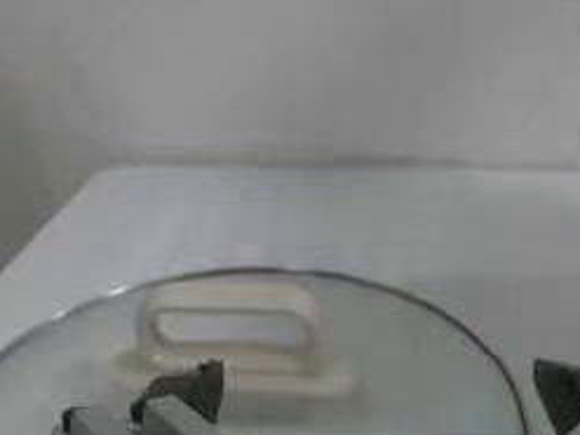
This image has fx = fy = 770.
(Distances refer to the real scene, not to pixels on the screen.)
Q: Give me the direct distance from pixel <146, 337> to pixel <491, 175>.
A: 0.393 metres
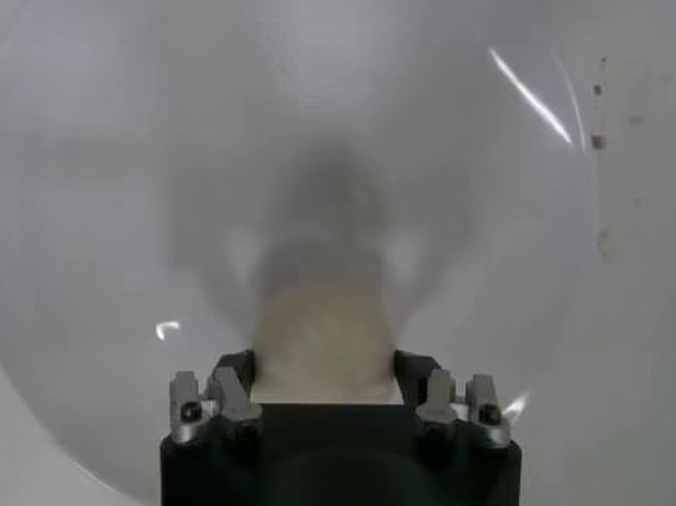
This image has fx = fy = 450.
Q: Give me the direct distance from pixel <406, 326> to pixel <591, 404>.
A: 0.136 metres
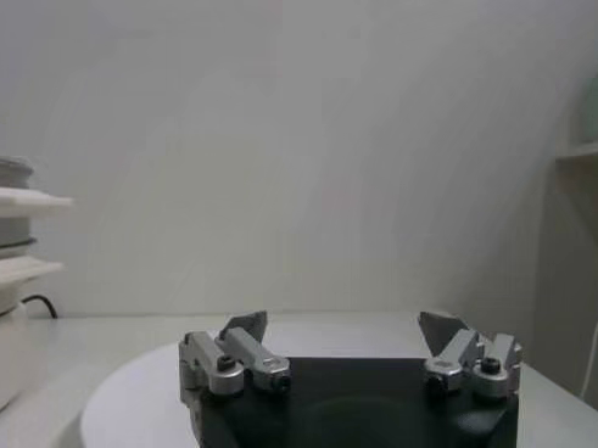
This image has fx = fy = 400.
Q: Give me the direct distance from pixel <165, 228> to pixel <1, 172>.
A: 0.329 metres
